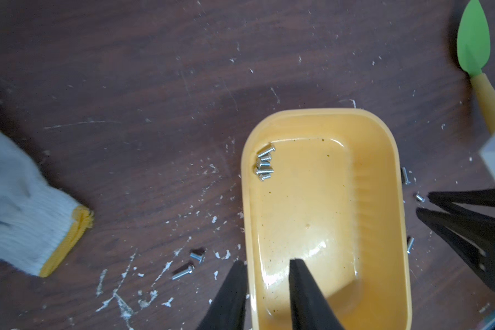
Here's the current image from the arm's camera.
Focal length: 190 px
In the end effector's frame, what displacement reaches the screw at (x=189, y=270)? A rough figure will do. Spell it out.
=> eighty-five millimetres left, one hundred four millimetres down, seventy-two millimetres forward
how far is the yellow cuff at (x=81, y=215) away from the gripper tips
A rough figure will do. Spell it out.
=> two hundred two millimetres
